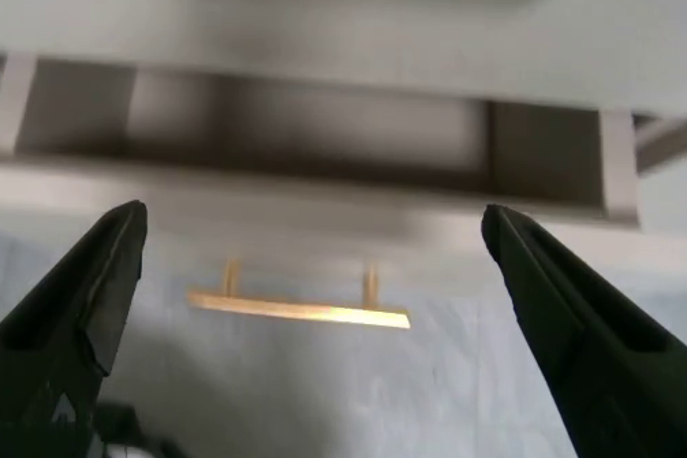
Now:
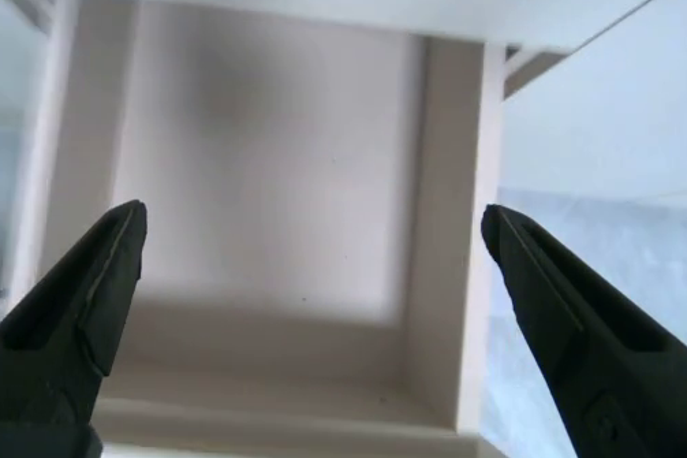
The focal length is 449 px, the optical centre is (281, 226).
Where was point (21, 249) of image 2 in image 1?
out of view
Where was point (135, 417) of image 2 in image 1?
out of view
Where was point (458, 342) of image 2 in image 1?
out of view
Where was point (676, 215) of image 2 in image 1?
out of view
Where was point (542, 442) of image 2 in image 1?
out of view
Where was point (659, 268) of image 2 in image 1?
out of view
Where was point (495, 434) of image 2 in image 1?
out of view
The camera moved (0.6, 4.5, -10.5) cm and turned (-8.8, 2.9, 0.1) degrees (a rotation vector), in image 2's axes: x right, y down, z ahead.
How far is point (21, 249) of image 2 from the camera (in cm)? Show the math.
Match in image 1: out of view, so can't triangulate
Estimated depth ≈ 33.2 cm
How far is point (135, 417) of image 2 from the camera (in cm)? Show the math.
Match in image 1: out of view, so can't triangulate
Estimated depth ≈ 31.2 cm
